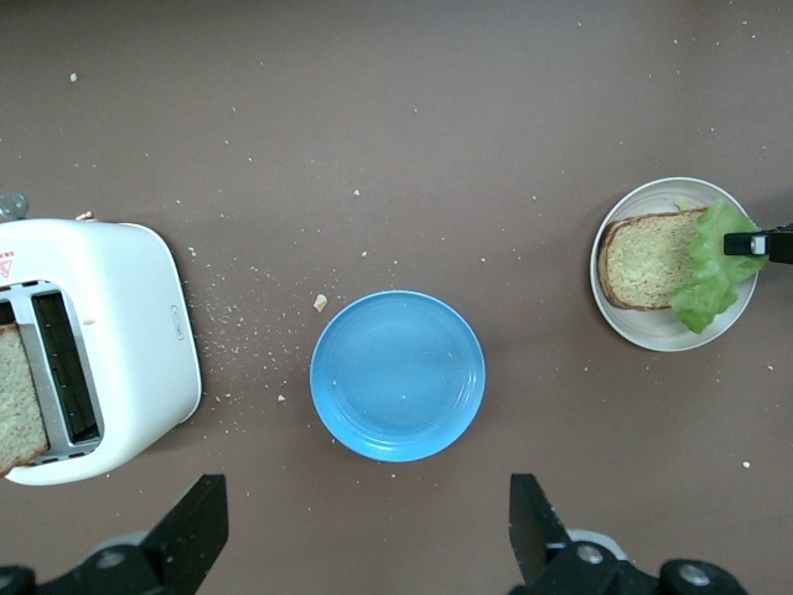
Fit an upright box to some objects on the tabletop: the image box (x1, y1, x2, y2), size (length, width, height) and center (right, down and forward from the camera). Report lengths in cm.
1. blue plate: [310, 290, 486, 461], [19.2, 19.2, 1.9], [0.1, 9.1, 55.4] cm
2. white plate: [590, 177, 757, 352], [19.8, 18.7, 1.5], [31.8, -3.6, 55.5] cm

